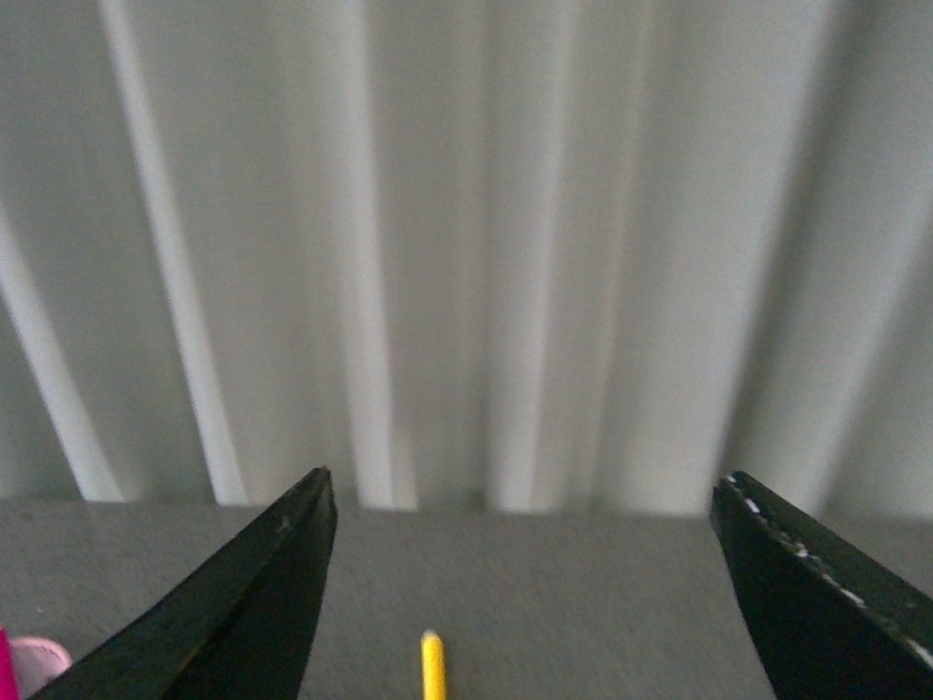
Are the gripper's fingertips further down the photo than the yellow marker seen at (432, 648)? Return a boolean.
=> False.
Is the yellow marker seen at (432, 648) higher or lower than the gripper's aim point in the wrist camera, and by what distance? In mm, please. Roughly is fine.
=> Looks like 367 millimeters down.
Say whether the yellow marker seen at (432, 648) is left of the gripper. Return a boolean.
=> true
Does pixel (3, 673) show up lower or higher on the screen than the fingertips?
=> In the picture, pixel (3, 673) appears lower than the fingertips.
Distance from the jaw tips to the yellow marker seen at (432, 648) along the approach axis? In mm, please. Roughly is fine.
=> About 210 millimeters, forward only.
